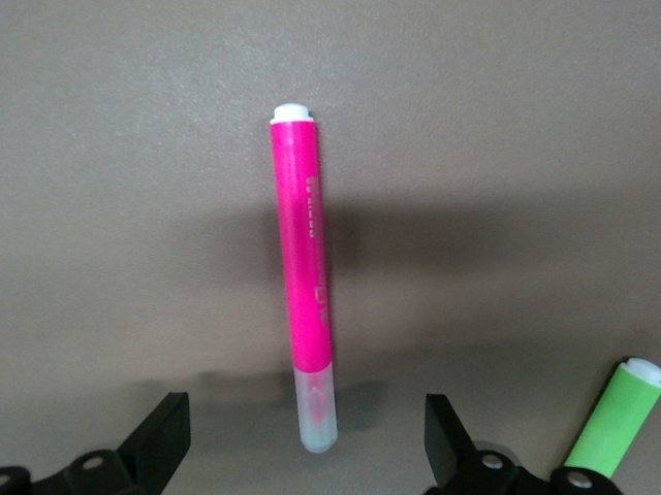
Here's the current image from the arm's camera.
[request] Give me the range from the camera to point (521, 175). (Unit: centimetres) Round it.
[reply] 15
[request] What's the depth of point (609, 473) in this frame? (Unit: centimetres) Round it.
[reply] 17
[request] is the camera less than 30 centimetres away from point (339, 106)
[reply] Yes
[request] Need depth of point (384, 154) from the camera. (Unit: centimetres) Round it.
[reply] 14
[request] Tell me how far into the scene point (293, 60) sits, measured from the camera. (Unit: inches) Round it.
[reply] 5
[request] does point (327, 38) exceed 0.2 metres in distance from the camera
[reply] No
